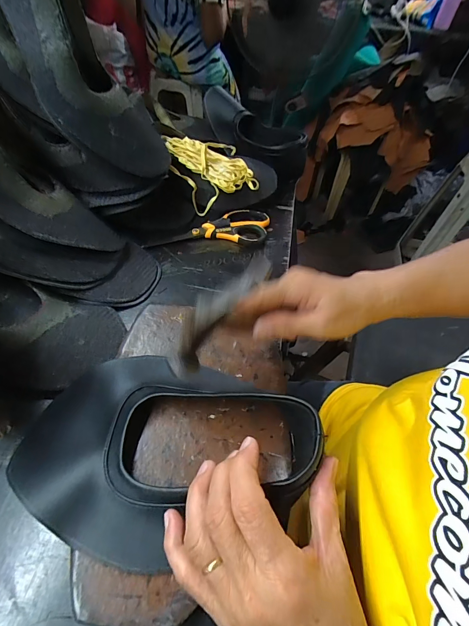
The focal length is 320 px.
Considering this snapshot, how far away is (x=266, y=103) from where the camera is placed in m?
2.03

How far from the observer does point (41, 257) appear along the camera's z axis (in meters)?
0.35

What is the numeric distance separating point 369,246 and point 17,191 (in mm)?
1658

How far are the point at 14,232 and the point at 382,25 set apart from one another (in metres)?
1.87

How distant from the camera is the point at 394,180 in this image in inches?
56.85

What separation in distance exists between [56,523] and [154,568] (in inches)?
3.01

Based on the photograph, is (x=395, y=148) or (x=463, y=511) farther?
(x=395, y=148)

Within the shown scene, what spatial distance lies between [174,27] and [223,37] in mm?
223

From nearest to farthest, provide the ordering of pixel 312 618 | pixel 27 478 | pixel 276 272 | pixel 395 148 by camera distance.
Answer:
1. pixel 312 618
2. pixel 27 478
3. pixel 276 272
4. pixel 395 148

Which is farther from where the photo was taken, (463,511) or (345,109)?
(345,109)

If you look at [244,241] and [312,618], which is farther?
[244,241]

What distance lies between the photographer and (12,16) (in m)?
0.30

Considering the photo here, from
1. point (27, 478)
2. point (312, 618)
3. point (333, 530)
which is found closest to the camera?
point (312, 618)

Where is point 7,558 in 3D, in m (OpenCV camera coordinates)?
(-0.170, 0.183, 0.238)

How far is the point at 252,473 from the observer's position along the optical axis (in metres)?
0.19

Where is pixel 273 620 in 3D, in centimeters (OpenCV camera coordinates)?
(1.9, 15.2, 16.3)

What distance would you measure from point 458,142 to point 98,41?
1812mm

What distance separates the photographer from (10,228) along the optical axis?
32.8 cm

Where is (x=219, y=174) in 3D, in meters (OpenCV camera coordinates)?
(-0.024, -0.214, 0.491)

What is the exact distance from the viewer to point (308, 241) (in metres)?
1.68

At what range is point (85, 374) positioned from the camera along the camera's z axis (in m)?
0.31

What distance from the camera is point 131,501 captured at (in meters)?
0.24

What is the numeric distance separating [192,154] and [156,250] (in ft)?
0.54
